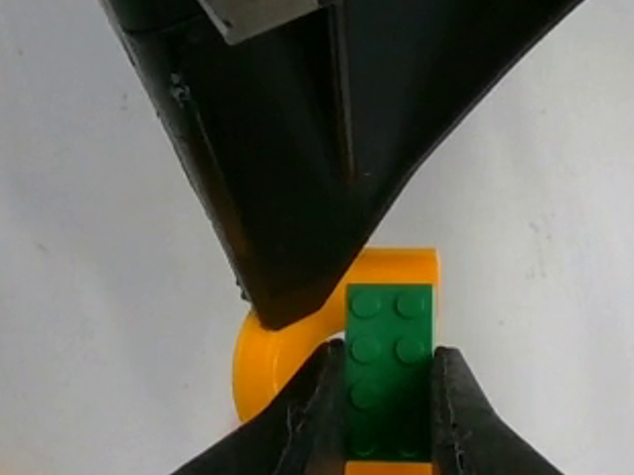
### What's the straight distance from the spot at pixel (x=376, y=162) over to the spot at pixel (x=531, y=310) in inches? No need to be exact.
Around 9 in, point to point.

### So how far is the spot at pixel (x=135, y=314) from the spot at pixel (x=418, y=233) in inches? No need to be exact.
Straight line: 5 in.

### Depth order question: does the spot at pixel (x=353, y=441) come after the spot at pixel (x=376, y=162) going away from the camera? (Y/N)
N

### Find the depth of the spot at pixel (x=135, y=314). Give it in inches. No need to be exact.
The camera is 12 in from the spot at pixel (x=135, y=314).

